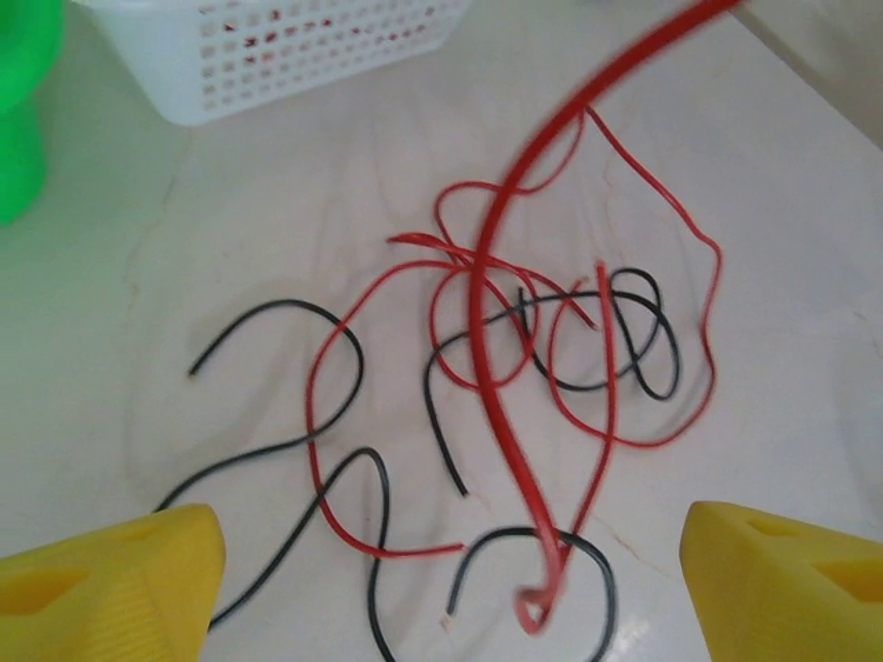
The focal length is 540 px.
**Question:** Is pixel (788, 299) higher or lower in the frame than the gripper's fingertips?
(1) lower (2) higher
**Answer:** (2)

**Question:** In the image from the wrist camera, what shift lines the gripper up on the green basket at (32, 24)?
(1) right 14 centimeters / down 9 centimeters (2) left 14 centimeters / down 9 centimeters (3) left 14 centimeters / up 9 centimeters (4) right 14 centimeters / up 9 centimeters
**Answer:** (3)

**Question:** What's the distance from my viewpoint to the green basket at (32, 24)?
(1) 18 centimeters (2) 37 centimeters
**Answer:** (1)

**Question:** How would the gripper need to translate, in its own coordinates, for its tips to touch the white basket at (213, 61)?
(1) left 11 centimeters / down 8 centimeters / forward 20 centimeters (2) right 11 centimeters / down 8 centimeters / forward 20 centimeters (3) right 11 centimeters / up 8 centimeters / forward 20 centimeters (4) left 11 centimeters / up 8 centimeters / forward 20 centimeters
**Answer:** (4)

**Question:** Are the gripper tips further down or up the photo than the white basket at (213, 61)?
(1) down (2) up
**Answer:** (1)

